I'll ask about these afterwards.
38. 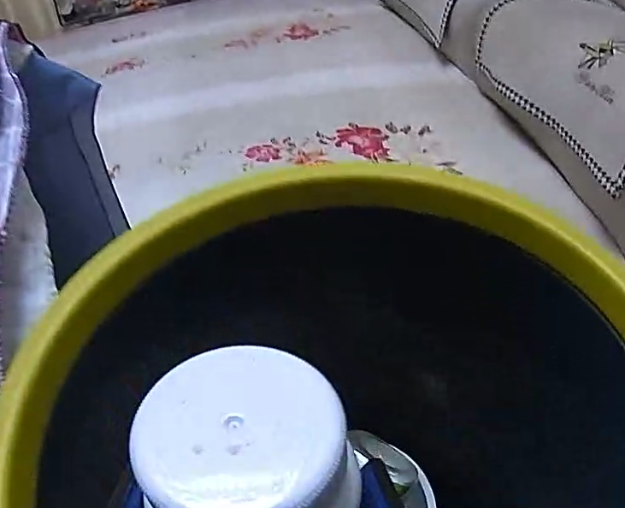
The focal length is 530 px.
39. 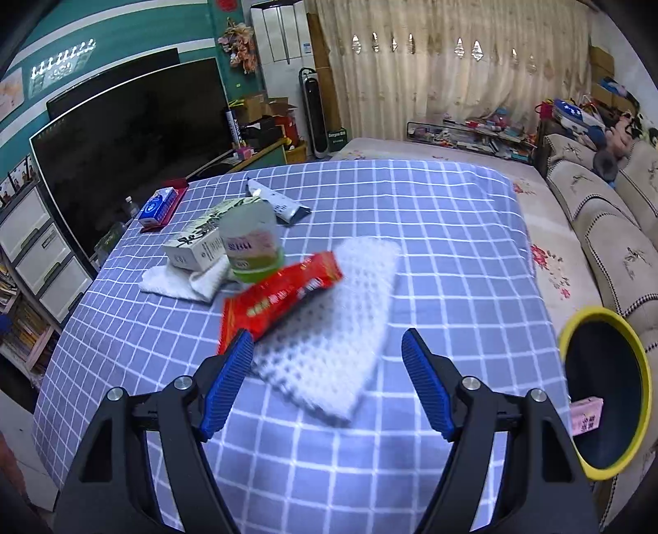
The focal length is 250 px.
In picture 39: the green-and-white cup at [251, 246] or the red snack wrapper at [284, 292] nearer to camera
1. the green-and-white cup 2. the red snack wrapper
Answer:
2
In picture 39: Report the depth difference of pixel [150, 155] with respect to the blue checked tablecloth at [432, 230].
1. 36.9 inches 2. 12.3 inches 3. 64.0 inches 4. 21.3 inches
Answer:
1
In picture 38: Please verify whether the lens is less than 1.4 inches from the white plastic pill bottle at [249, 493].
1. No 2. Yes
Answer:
1
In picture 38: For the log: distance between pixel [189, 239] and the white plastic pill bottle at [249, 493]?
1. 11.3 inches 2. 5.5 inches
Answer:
2
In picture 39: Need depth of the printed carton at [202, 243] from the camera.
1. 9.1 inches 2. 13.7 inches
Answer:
1
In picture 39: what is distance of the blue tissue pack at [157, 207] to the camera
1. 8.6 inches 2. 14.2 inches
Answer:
2
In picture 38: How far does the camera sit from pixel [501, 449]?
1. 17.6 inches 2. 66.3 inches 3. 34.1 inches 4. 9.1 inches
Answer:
4
